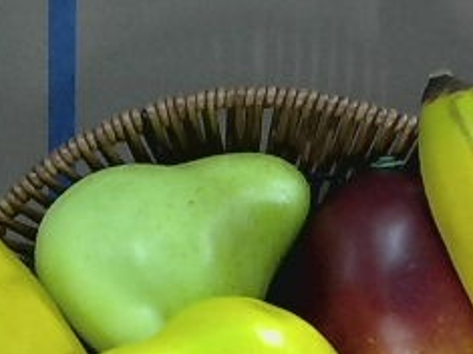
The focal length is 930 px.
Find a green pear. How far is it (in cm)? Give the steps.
Pixel: (145, 240)
Edge pixels: (43, 281), (309, 188)
Apparent span = √((309 − 43)² + (281 − 188)²) = 282 px
Actual span ≈ 8.2 cm
Depth = focal length × actual span / apparent span = 930 × 8.2 / 282 = 27.0 cm
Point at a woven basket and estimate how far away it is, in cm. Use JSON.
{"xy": [329, 135], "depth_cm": 28.1}
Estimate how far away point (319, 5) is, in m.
0.330
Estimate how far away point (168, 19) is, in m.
0.332
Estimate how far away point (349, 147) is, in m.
0.282
